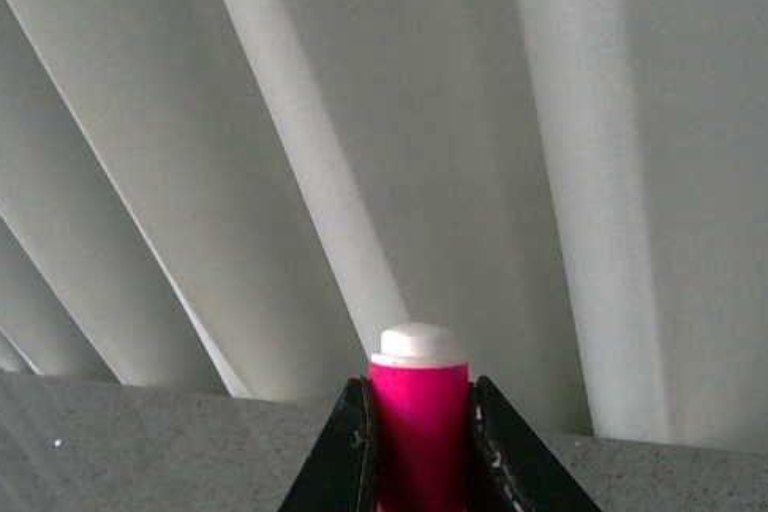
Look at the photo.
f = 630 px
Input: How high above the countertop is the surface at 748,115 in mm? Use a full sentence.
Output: The surface at 748,115 is 190 mm above the countertop.
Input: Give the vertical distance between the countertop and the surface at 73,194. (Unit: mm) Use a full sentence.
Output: Measured up from the countertop, the surface at 73,194 is at 214 mm.
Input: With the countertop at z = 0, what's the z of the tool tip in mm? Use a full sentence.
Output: To bring its tips level with the countertop, the hand must descend 252 mm.
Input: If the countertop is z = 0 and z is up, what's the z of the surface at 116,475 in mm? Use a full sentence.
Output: Relative to the countertop, the height of the surface at 116,475 is 0 mm.
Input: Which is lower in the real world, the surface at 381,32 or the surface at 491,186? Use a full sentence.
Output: The one that's lower is the surface at 491,186.
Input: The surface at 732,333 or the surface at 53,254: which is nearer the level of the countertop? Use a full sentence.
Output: Of the surface at 732,333 and the surface at 53,254, the surface at 732,333 is lower.
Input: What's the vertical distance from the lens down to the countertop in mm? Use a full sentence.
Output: The lens's height over the countertop is 318 mm.
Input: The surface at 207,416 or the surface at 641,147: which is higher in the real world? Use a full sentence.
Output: Of the surface at 207,416 and the surface at 641,147, the surface at 641,147 is higher.
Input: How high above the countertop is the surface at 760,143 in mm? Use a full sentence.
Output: Measured up from the countertop, the surface at 760,143 is at 174 mm.
